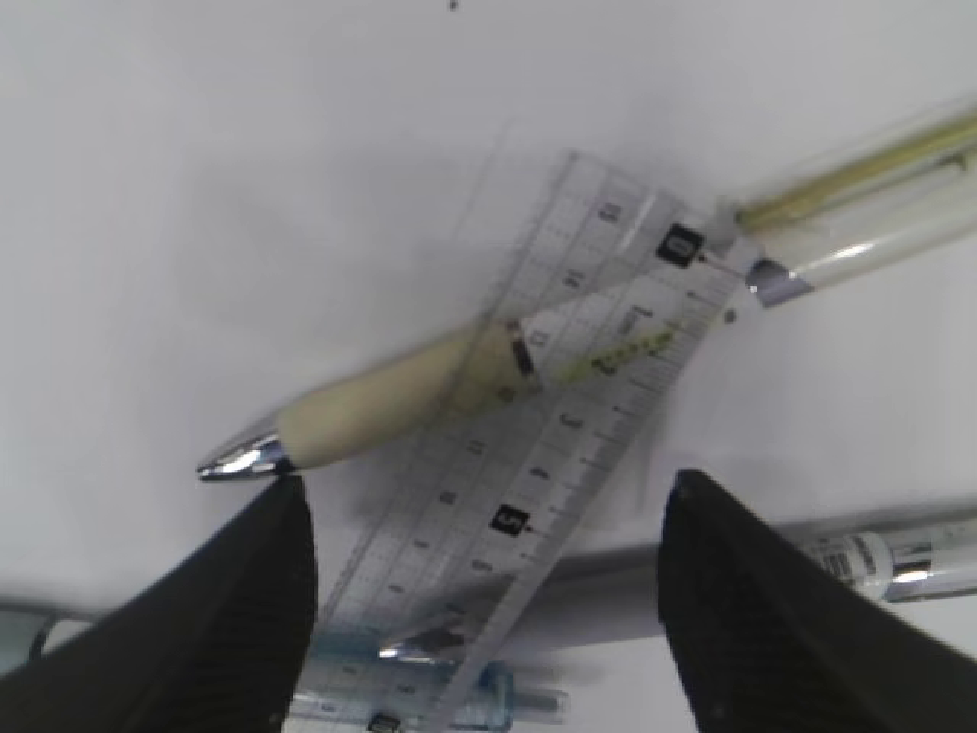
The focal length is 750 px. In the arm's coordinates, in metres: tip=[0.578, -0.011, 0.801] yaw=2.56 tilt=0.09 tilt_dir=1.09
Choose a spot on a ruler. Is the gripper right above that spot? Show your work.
Ruler: pixel (565, 460)
Spot straight below the gripper: (484, 496)
Gap right in the picture ≈ 0.012 m
Gap up in the picture ≈ 0.011 m
Picture right, in the arm's axes = (cos(yaw), sin(yaw)) = (cos(2.56), sin(2.56)) = (-0.836, 0.549)
Picture up, in the arm's axes = (-sin(yaw), cos(yaw)) = (-0.549, -0.836)
Move = gap right × picture right + gap up × picture up = 0.012 × (-0.836, 0.549) + 0.011 × (-0.549, -0.836) = (-0.016, -0.003) m
New position = tip + move = (0.578, -0.011) + (-0.016, -0.003) = (0.562, -0.014) m
Distance to move = √((-0.016)² + (-0.003)²) = 0.016 m
Lined up (within 0.02 m)? 0.016 < 0.02, so yes
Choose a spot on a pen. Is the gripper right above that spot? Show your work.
Pen: pixel (414, 400)
Spot straight below the gripper: (484, 496)
Gap right in the picture ≈ -0.011 m
Gap up in the picture ≈ 0.019 m
Picture right, in the arm's axes = (cos(yaw), sin(yaw)) = (cos(2.56), sin(2.56)) = (-0.836, 0.549)
Picture up, in the arm's axes = (-sin(yaw), cos(yaw)) = (-0.549, -0.836)
Move = gap right × picture right + gap up × picture up = -0.011 × (-0.836, 0.549) + 0.019 × (-0.549, -0.836) = (-0.001, -0.022) m
New position = tip + move = (0.578, -0.011) + (-0.001, -0.022) = (0.577, -0.033) m
Distance to move = √((-0.001)² + (-0.022)²) = 0.022 m
Lined up (within 0.02 m)? 0.022 ≥ 0.02, so no
